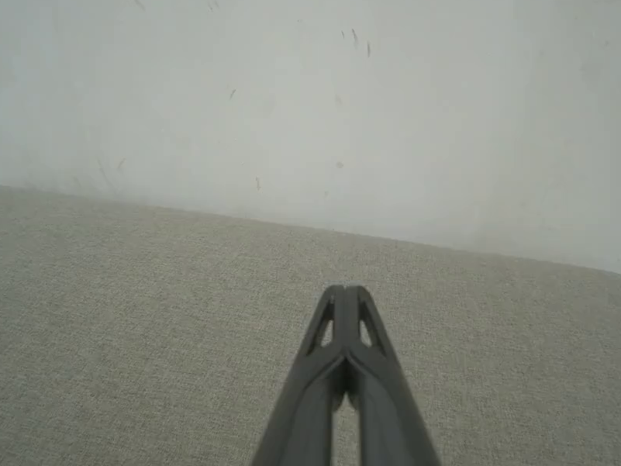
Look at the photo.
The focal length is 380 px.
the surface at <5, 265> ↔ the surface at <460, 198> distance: 539 mm
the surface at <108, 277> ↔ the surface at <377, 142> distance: 365 mm
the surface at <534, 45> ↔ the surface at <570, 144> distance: 138 mm
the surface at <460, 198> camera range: 545 mm
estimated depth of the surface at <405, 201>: 569 mm
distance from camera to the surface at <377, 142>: 530 mm
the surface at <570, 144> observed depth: 469 mm
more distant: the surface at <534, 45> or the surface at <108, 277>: The surface at <534, 45>
